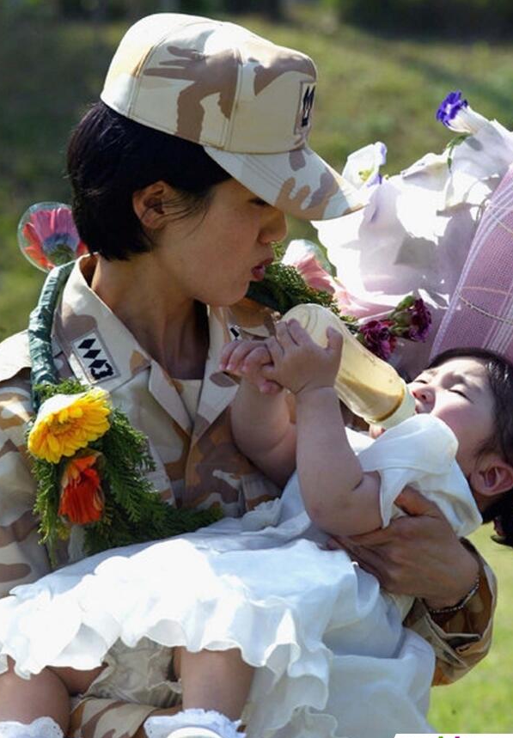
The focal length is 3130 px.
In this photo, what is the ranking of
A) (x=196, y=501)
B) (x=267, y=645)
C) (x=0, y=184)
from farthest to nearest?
1. (x=0, y=184)
2. (x=196, y=501)
3. (x=267, y=645)

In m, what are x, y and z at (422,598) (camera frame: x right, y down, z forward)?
(0.35, 0.49, 6.69)

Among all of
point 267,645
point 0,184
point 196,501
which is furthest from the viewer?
point 0,184

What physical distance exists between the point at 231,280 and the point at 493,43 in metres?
26.8

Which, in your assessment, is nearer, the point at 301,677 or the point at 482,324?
the point at 301,677

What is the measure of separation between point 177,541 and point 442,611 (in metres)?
1.06

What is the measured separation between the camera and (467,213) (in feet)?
24.4

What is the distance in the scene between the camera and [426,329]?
7278 mm

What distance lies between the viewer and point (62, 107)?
25.1m

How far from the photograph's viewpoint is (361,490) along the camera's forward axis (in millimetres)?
6184

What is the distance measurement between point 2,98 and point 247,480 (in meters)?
18.8

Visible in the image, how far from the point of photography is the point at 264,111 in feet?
20.7

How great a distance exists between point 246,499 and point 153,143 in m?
0.84

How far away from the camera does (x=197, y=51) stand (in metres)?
6.32

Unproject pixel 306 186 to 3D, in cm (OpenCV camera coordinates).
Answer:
(10, -37, 640)

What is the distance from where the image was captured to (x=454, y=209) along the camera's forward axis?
24.5 ft

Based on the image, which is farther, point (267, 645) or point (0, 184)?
point (0, 184)

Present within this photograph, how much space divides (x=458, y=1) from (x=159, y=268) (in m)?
28.2

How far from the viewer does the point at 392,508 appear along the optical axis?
636 centimetres

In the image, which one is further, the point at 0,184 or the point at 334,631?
the point at 0,184

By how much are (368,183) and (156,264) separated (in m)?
1.08

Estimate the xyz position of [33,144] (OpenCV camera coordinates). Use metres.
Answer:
(-1.71, -1.72, 24.01)

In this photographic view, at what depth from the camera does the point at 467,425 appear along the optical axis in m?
6.90
